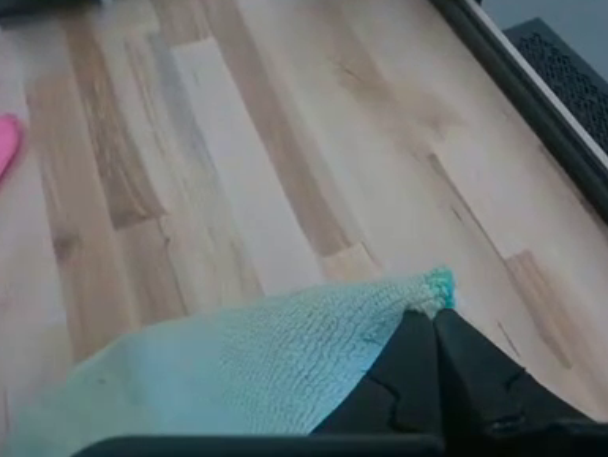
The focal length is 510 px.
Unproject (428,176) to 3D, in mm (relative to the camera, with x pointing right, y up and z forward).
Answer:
(104, 43, 419)

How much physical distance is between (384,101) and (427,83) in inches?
1.88

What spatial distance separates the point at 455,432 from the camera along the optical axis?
7.5cm

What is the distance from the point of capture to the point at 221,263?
39.1 centimetres

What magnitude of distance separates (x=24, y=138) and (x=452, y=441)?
47.8 centimetres

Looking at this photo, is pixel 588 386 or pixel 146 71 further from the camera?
pixel 146 71

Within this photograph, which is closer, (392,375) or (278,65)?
(392,375)

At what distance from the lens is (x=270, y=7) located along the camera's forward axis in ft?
1.773

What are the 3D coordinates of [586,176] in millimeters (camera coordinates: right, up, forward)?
(231, 43, 393)

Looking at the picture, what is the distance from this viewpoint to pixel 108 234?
0.410 m

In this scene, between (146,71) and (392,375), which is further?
(146,71)

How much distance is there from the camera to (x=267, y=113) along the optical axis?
1.527 ft

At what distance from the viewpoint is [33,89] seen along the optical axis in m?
0.496

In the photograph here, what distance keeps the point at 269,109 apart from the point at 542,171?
244mm

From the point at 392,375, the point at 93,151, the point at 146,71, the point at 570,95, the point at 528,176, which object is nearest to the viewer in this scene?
the point at 392,375

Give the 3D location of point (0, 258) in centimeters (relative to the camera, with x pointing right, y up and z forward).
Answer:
(-21.9, -2.2, 40.5)

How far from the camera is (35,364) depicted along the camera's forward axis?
1.184 feet

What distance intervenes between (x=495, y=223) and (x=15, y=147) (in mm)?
395

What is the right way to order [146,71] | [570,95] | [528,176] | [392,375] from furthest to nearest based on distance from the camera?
[570,95]
[146,71]
[528,176]
[392,375]

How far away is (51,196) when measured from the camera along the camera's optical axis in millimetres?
432

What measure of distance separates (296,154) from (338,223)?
7.8cm

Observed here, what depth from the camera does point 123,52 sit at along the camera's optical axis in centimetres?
51.6

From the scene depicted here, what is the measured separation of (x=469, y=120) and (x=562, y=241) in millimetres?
137
